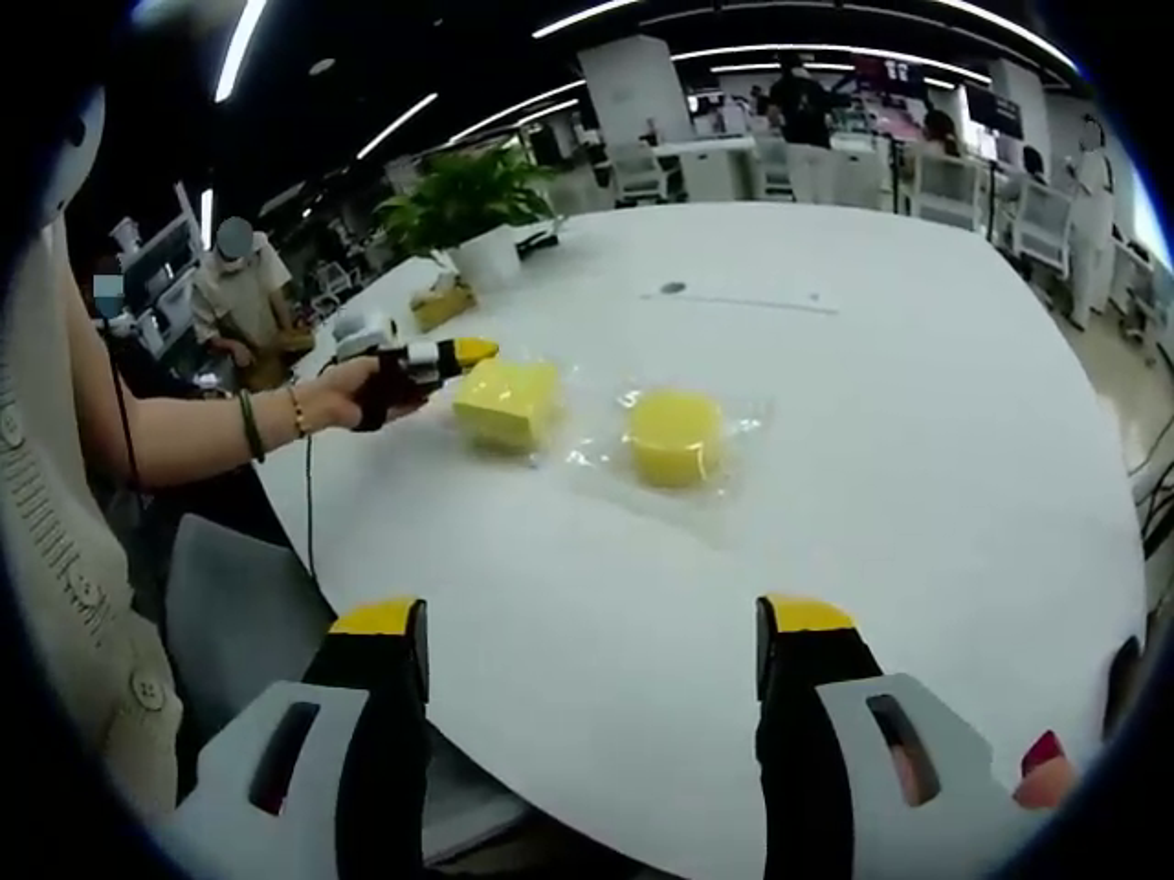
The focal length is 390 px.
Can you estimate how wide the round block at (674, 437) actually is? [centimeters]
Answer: Approx. 7.3 cm.
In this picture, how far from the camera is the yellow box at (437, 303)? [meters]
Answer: Approx. 0.721 m.
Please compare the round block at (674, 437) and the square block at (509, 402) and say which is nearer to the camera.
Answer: The round block.
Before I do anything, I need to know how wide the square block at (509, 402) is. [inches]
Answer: Approx. 4.4 in.
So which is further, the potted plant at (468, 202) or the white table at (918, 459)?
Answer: The potted plant.
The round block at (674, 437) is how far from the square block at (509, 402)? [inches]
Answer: Approx. 6.6 in.
